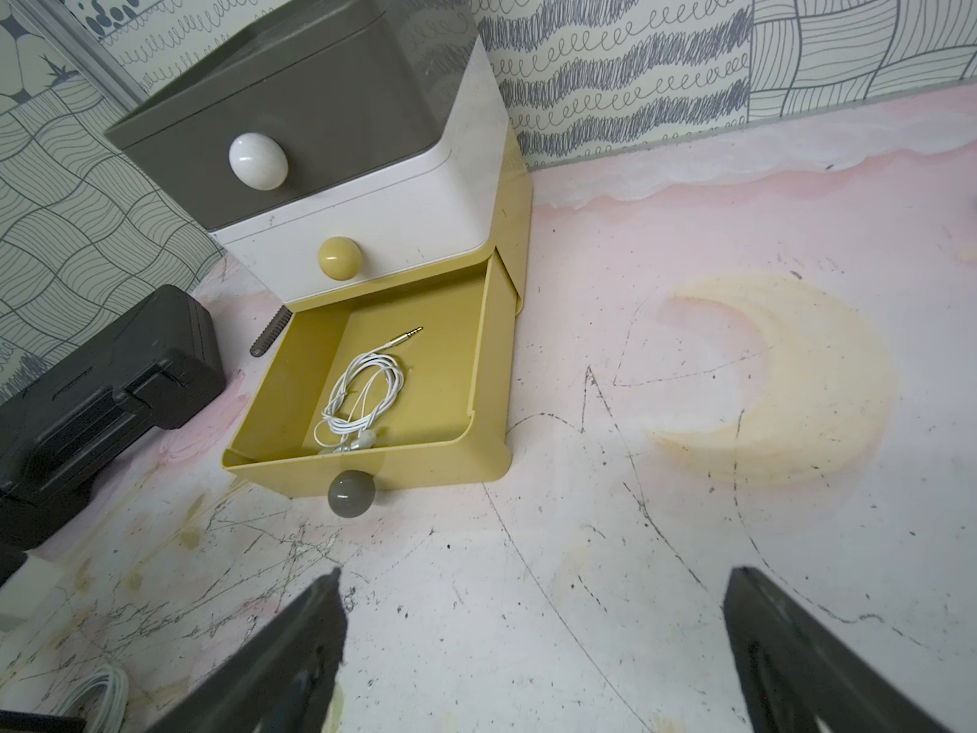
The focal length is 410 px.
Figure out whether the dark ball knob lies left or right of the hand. left
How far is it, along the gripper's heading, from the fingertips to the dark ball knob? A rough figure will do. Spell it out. fourteen centimetres
